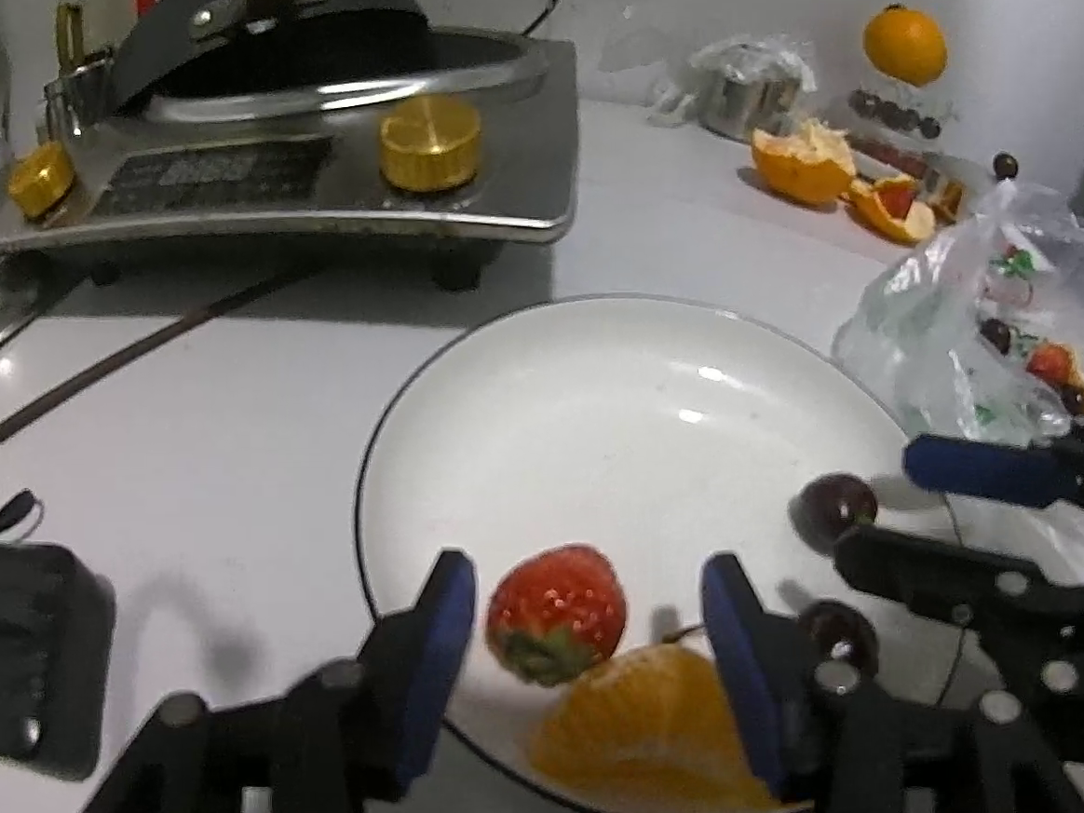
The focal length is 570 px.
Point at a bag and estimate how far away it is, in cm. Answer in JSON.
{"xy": [1044, 345], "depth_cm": 28.7}
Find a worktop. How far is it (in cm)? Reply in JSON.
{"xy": [214, 430], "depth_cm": 18.7}
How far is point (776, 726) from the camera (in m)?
0.066
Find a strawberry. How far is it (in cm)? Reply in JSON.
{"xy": [554, 612], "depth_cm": 12.0}
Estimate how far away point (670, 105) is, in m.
0.540
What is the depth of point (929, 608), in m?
0.108
